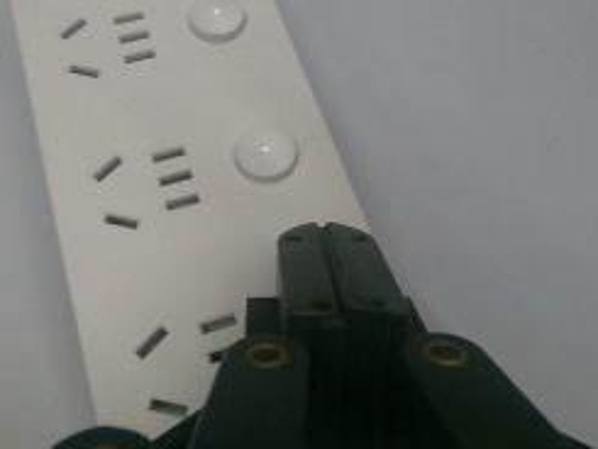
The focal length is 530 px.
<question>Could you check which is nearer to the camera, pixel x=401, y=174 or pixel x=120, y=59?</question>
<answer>pixel x=120, y=59</answer>
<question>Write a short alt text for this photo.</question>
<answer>A dark robotic gripper hovers over a white power strip on a plain grey surface.</answer>
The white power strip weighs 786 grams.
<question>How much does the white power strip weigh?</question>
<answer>The white power strip weighs 786 grams.</answer>
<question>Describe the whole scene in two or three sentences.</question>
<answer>A white power strip with rows of slotted outlets and round raised buttons lies at an angle on a plain pale grey surface. A dark gripper with its jaws together reaches in from the bottom of the view, covering part of the strip.</answer>
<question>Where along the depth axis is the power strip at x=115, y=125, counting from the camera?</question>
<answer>12.4 cm</answer>
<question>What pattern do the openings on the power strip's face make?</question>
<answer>Each outlet has a pair of angled slots beside a set of short parallel slots, and the arrangement repeats along the strip.</answer>
